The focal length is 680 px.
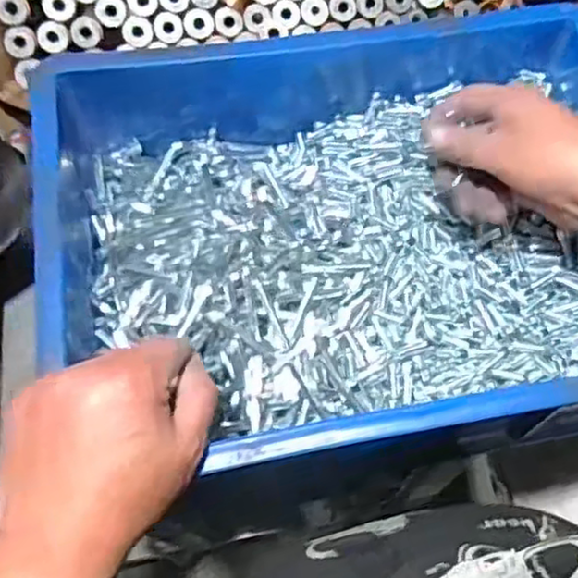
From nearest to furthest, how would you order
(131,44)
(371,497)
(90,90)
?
1. (90,90)
2. (131,44)
3. (371,497)

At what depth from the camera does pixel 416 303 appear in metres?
0.488

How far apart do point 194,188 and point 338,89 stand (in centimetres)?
13.7

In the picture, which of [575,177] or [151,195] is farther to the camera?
[151,195]

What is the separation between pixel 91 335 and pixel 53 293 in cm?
4.7

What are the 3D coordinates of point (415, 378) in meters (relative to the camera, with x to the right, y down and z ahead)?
(0.090, 0.063, 0.470)

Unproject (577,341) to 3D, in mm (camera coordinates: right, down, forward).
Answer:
(206, 38, 464)

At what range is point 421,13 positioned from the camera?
0.576 m

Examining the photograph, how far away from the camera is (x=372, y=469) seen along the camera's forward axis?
3.785ft

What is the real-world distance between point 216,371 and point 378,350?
113mm

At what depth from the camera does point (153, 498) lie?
32.8 cm

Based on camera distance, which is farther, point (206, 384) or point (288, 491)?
point (288, 491)

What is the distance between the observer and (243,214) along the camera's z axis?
19.74 inches

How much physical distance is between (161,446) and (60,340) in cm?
10.4

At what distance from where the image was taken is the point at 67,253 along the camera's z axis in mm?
442

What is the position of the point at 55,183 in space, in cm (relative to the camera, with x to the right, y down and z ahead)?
(-14.3, -6.6, 43.9)

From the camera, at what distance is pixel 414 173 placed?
521 mm

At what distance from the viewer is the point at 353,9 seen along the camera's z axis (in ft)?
1.856

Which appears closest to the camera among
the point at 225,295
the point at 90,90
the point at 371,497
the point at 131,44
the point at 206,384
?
the point at 206,384

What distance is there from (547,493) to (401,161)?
41.1 cm

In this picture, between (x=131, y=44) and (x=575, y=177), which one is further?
(x=131, y=44)

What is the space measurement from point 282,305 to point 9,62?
0.280 metres

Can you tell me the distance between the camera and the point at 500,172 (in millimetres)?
413
